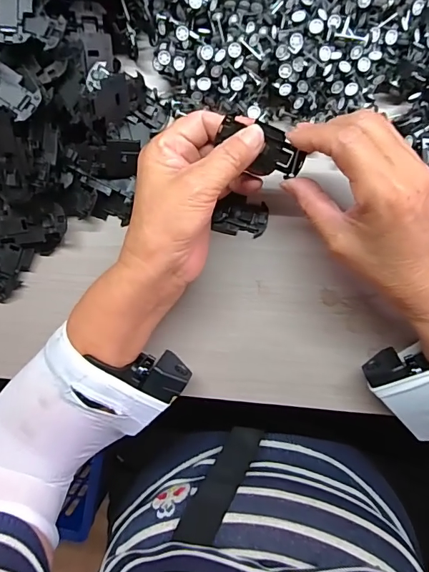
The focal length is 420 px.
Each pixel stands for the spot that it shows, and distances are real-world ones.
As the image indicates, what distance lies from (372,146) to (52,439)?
297 millimetres

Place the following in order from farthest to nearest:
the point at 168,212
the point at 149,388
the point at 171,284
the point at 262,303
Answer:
the point at 262,303
the point at 149,388
the point at 171,284
the point at 168,212

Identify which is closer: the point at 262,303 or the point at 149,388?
the point at 149,388

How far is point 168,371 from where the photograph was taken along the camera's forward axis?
1.049 feet

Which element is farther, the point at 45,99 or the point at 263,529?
the point at 263,529

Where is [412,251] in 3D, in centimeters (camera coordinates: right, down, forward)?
(11.8, -2.1, 24.9)

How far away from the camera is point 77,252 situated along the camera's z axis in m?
0.36

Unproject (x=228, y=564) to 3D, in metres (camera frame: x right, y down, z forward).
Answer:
(0.010, 0.195, 0.292)

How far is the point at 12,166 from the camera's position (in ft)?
0.99

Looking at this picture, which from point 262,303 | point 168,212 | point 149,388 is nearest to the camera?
point 168,212

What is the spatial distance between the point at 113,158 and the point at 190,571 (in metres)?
0.30

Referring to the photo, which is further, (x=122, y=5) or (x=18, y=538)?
(x=122, y=5)

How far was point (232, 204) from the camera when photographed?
0.34 metres

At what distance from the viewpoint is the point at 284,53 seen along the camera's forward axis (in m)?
0.30

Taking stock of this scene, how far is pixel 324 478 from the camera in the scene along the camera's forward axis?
416 millimetres

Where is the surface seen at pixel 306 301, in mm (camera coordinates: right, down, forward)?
(77, 13, 349)

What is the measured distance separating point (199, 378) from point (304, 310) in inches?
4.18

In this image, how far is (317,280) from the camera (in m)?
0.35

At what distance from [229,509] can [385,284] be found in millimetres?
240

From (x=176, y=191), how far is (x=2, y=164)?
13.7 centimetres

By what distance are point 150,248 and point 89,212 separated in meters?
0.10

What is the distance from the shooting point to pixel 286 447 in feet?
1.44

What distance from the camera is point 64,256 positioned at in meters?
0.36
